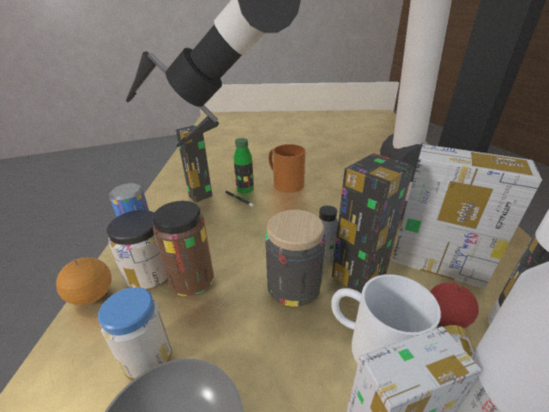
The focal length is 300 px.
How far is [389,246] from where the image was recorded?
0.475 meters

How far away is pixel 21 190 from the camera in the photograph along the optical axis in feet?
7.156

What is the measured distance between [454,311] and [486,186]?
0.174 m

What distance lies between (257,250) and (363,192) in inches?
10.02

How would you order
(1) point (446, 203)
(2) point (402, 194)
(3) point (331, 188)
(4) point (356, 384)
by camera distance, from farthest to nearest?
(3) point (331, 188), (1) point (446, 203), (2) point (402, 194), (4) point (356, 384)

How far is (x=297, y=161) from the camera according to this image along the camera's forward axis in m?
0.717

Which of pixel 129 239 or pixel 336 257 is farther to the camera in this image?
pixel 336 257

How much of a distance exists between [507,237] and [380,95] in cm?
102.9

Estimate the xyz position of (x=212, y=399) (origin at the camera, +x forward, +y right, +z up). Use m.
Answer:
(0.351, -0.072, -0.223)

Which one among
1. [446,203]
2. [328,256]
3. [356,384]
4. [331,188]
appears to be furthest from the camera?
[331,188]

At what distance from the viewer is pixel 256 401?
1.176 ft

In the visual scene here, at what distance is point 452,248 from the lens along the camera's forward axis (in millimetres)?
483

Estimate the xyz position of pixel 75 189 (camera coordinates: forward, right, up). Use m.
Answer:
(2.189, -1.434, 0.120)

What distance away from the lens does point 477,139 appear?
6.679 ft

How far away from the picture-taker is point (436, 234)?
0.484 metres

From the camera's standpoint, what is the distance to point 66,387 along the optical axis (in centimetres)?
37.5

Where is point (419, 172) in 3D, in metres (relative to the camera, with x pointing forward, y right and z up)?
(0.448, 0.213, 0.049)

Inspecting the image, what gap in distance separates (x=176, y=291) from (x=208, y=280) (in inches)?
2.04

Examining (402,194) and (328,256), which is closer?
(402,194)

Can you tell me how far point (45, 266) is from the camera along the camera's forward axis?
1.531 metres

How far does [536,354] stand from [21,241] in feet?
7.168

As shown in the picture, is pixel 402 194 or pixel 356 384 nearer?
pixel 356 384

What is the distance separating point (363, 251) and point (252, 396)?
0.781ft
